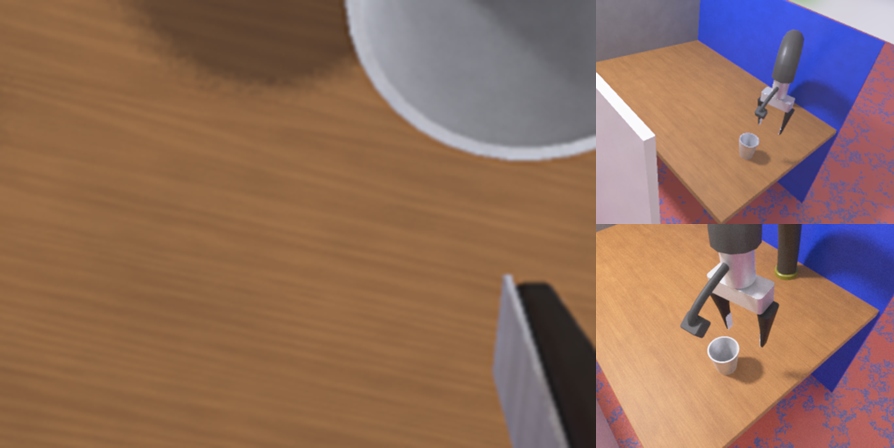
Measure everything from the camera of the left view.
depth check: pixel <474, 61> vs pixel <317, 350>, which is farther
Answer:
Pixel <317, 350>.
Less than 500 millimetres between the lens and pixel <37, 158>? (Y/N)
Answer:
Y.
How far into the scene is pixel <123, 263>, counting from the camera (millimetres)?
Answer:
Approx. 376 millimetres.
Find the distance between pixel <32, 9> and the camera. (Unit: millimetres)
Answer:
Approx. 325 millimetres.
